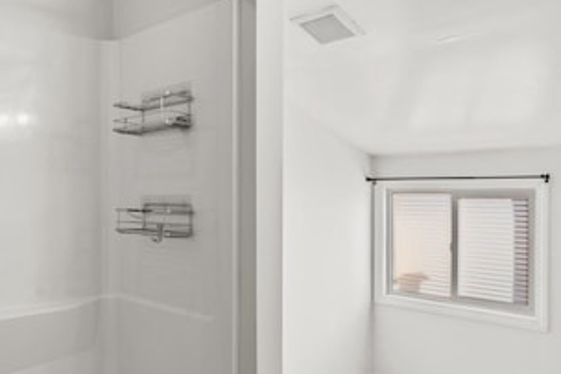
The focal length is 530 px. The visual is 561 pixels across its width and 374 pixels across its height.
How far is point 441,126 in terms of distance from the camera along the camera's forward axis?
10.7ft

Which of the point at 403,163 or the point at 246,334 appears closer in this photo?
the point at 246,334

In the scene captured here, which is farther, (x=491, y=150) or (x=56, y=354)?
(x=491, y=150)

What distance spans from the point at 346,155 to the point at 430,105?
0.91m

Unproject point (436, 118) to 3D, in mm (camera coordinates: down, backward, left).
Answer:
(-378, -3169, -822)

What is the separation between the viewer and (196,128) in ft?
6.04

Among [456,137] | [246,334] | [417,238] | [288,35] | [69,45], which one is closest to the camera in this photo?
[246,334]

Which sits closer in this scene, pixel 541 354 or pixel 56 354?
pixel 56 354

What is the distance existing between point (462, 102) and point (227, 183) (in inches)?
64.4

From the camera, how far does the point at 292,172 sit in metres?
3.37

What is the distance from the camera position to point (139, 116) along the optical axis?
6.84ft

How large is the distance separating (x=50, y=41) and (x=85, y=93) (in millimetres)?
248

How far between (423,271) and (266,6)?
2806mm

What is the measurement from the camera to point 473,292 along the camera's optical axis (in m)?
3.82

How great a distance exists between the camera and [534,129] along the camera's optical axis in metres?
3.18

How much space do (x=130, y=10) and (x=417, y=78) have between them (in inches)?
55.3

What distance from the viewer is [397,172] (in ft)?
13.2

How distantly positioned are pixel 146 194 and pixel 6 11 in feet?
2.90

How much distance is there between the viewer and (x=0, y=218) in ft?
5.93

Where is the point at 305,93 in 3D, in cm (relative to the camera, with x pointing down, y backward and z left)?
(-54, -314, -12)

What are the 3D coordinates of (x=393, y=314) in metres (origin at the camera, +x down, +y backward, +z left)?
(0.91, -4.02, -0.77)

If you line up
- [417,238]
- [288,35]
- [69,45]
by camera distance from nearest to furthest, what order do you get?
[69,45], [288,35], [417,238]

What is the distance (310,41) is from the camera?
8.23 ft
